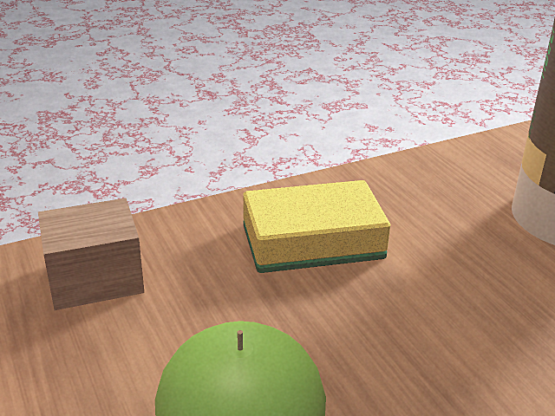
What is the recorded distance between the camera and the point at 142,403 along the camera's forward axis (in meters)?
0.414

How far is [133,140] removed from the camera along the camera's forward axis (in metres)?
2.256

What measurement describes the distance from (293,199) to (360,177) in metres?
0.105

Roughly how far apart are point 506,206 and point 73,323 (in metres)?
0.334

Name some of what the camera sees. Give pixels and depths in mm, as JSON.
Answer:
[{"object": "block", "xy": [91, 253], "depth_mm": 462}]

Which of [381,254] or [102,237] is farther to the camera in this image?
[381,254]

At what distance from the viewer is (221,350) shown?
343 millimetres

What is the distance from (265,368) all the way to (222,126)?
2037 mm

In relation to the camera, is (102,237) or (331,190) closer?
(102,237)

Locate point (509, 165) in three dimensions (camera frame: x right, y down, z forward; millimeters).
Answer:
(196, -36, 638)

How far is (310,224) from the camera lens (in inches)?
19.99

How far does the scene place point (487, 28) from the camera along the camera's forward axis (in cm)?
311.7

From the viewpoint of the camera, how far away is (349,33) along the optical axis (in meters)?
3.037

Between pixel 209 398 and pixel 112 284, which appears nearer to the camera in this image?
pixel 209 398

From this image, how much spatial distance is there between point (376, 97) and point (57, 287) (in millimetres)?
2167

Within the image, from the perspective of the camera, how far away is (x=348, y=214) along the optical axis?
51.8 centimetres

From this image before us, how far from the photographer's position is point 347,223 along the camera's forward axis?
50.9 centimetres

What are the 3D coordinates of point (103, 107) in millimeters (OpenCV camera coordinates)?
(-562, -327, 2441)
